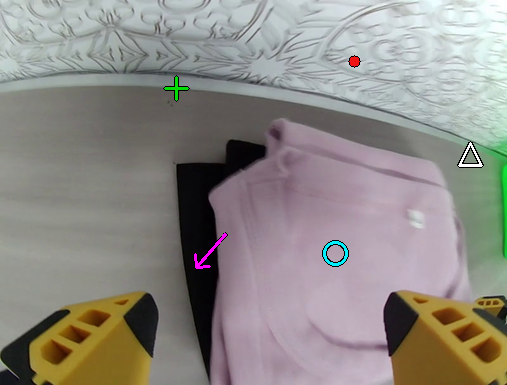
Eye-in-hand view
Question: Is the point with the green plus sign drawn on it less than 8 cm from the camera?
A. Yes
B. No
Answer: B

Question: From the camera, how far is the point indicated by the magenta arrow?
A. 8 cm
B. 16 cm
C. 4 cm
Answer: B

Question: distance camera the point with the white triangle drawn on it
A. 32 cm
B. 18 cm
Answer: A

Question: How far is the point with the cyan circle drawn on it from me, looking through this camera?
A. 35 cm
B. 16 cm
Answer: B

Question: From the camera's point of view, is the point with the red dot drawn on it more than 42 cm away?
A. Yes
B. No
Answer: B

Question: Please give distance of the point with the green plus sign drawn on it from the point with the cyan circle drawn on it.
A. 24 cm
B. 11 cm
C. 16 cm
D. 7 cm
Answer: C

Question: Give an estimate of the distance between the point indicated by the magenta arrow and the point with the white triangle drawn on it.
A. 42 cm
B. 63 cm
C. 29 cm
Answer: A

